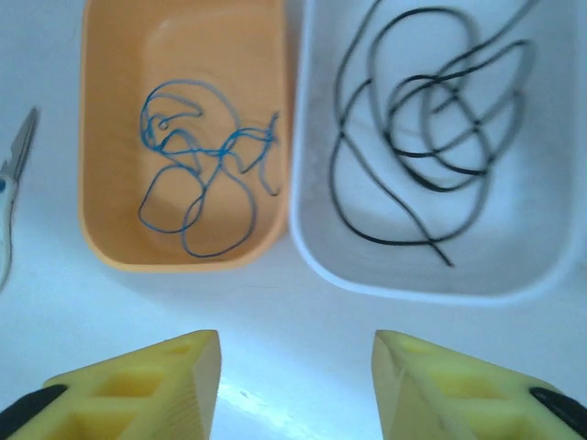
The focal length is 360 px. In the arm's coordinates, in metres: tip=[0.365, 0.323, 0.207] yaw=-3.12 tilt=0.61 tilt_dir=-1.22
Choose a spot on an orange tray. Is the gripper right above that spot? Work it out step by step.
Orange tray: at (225, 43)
Going straight down, the gripper lands at: (349, 288)
Offset right in the picture ≈ -0.105 m
Offset up in the picture ≈ 0.211 m
Picture right, in the arm's axes = (cos(yaw), sin(yaw)) = (cos(-3.12), sin(-3.12)) = (-1.000, -0.022)
Picture up, in the arm's axes = (-sin(yaw), cos(yaw)) = (0.022, -1.000)
Move = offset right * picture right + offset up * picture up = -0.105 * (-1.000, -0.022) + 0.211 * (0.022, -1.000) = (0.110, -0.209) m
Goal = tip + move = (0.365, 0.323) + (0.110, -0.209) = (0.475, 0.114) m
Distance to move = sqrt(0.110^2 + (-0.209)^2) = 0.236 m
Lined up (within 0.02 m)? 0.236 >= 0.02, so no
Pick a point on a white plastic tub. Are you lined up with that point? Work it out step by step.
White plastic tub: at (525, 240)
Going straight down, the gripper lands at: (349, 288)
Offset right in the picture ≈ 0.116 m
Offset up in the picture ≈ 0.036 m
Picture right, in the arm's axes = (cos(yaw), sin(yaw)) = (cos(-3.12), sin(-3.12)) = (-1.000, -0.022)
Picture up, in the arm's axes = (-sin(yaw), cos(yaw)) = (0.022, -1.000)
Move = offset right * picture right + offset up * picture up = 0.116 * (-1.000, -0.022) + 0.036 * (0.022, -1.000) = (-0.115, -0.039) m
Goal = tip + move = (0.365, 0.323) + (-0.115, -0.039) = (0.250, 0.284) m
Distance to move = sqrt((-0.115)^2 + (-0.039)^2) = 0.121 m
Lined up (within 0.02 m)? 0.121 >= 0.02, so no
